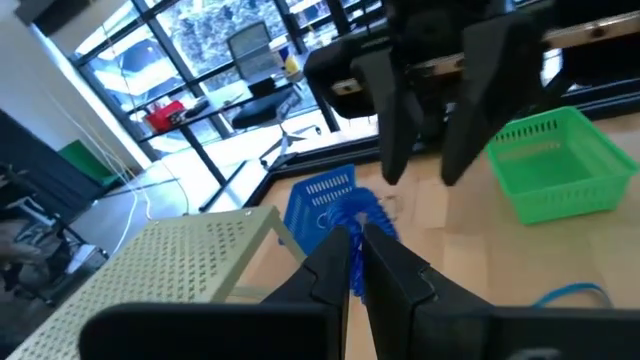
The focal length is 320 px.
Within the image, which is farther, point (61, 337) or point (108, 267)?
point (108, 267)

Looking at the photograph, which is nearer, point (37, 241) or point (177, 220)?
point (177, 220)

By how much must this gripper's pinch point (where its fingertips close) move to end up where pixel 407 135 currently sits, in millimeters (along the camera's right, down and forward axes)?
(36, -45, 66)

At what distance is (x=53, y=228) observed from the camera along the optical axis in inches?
114.80

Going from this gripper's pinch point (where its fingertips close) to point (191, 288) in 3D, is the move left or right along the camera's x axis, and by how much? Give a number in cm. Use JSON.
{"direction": "left", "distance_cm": 12.5}

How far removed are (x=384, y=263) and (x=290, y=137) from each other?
2963 mm

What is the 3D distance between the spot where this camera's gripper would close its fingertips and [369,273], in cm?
2.2

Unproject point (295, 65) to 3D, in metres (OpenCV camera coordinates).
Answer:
(-0.168, -0.719, 1.977)

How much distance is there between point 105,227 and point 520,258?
157.92 inches

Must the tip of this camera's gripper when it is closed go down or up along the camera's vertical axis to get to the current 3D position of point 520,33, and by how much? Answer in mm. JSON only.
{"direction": "up", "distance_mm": 90}

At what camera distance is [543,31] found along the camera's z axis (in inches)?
6.01

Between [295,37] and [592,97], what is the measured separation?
9.972 ft

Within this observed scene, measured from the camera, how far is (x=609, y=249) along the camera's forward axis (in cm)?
31.0

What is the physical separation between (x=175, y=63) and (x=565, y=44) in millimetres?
4090

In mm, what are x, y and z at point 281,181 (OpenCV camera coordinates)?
(-94, -4, 735)

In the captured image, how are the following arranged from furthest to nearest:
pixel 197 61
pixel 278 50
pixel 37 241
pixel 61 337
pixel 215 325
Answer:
1. pixel 197 61
2. pixel 37 241
3. pixel 278 50
4. pixel 61 337
5. pixel 215 325

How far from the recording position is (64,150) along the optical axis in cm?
375.8

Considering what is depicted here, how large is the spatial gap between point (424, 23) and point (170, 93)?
421.4cm

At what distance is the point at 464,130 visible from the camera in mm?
146

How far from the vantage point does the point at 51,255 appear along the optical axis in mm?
2809

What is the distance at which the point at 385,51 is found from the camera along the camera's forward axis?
0.634 ft

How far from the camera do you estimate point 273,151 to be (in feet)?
10.31

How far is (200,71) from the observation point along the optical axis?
3.62m

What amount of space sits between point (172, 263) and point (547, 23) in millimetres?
354

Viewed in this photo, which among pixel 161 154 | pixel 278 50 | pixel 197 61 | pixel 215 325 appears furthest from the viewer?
pixel 161 154

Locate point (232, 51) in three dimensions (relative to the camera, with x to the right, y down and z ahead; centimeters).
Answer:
(-82.7, -120.2, 294.5)

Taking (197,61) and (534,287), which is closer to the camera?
(534,287)
